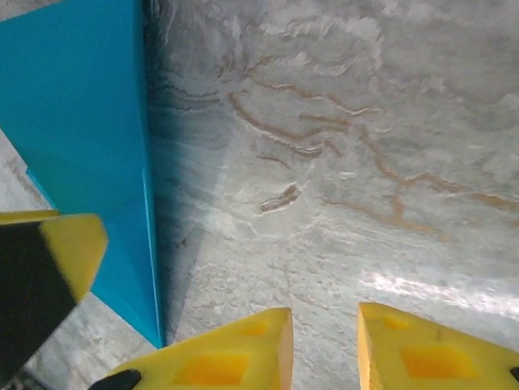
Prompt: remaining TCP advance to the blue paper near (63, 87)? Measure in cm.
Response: 13.0 cm

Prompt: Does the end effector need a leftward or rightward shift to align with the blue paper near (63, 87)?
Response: left

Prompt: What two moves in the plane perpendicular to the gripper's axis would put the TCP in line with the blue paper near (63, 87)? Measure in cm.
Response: left: 12.7 cm and up: 2.2 cm

